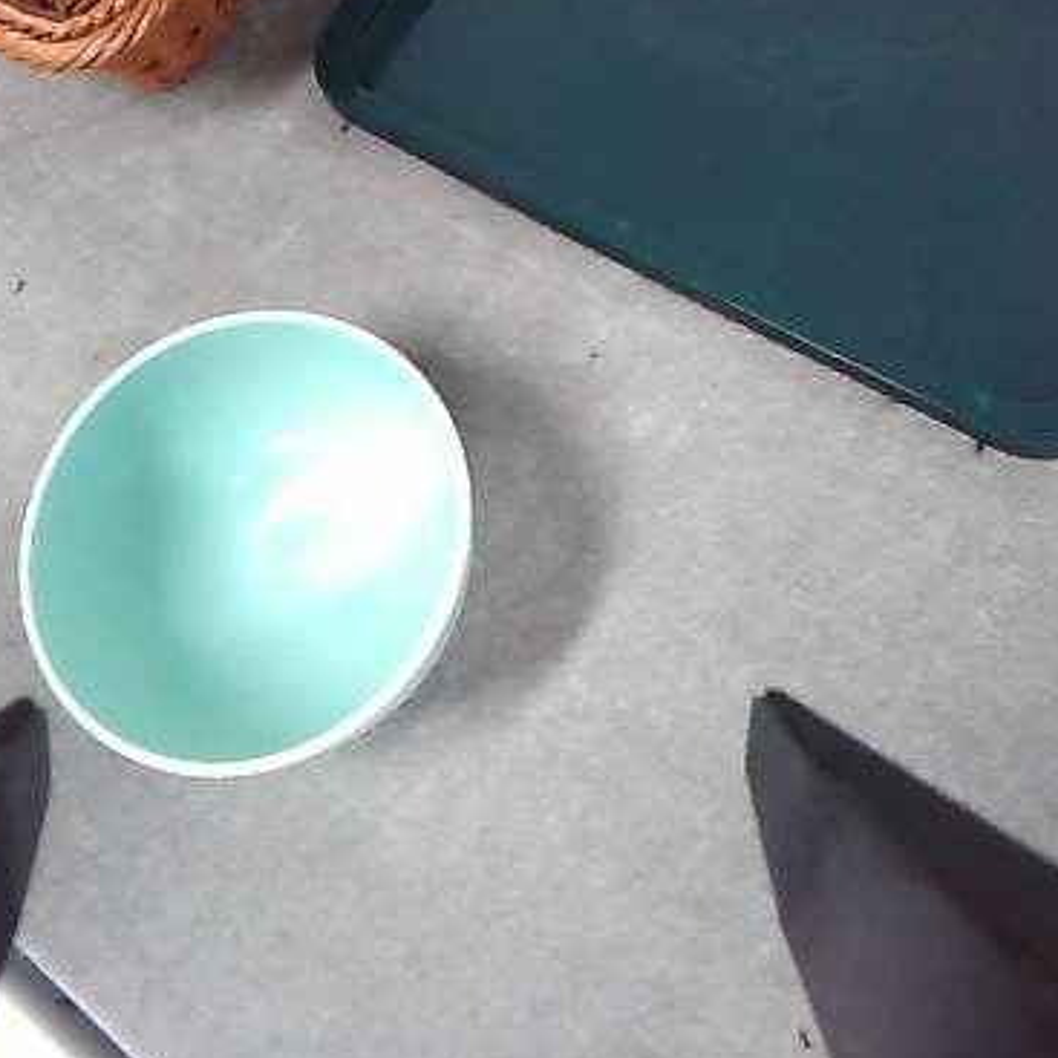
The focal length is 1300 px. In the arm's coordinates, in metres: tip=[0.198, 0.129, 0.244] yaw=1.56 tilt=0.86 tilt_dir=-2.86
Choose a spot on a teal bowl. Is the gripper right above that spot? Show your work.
Teal bowl: at (249, 517)
Spot straight below the gripper: (681, 921)
Offset right in the image ≈ -0.114 m
Offset up in the image ≈ 0.112 m
Image right, in the arm's axes = (cos(yaw), sin(yaw)) = (cos(1.56), sin(1.56)) = (0.011, 1.000)
Image up, in the arm's axes = (-sin(yaw), cos(yaw)) = (-1.000, 0.011)
Move = offset right × image right + offset up × image up = -0.114 × (0.011, 1.000) + 0.112 × (-1.000, 0.011) = (-0.113, -0.113) m
Goal = tip + move = (0.198, 0.129) + (-0.113, -0.113) = (0.085, 0.016) m
Distance to move = √((-0.113)² + (-0.113)²) = 0.160 m
Lined up (within 0.02 m)? 0.160 ≥ 0.02, so no
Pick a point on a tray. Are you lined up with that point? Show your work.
Tray: at (935, 105)
Spot straight below the gripper: (681, 921)
Offset right in the image ≈ 0.091 m
Offset up in the image ≈ 0.211 m
Image right, in the arm's axes = (cos(yaw), sin(yaw)) = (cos(1.56), sin(1.56)) = (0.011, 1.000)
Image up, in the arm's axes = (-sin(yaw), cos(yaw)) = (-1.000, 0.011)
Move = offset right × image right + offset up × image up = 0.091 × (0.011, 1.000) + 0.211 × (-1.000, 0.011) = (-0.210, 0.093) m
Goal = tip + move = (0.198, 0.129) + (-0.210, 0.093) = (-0.012, 0.222) m
Distance to move = √((-0.210)² + 0.093²) = 0.230 m
Lined up (within 0.02 m)? 0.230 ≥ 0.02, so no
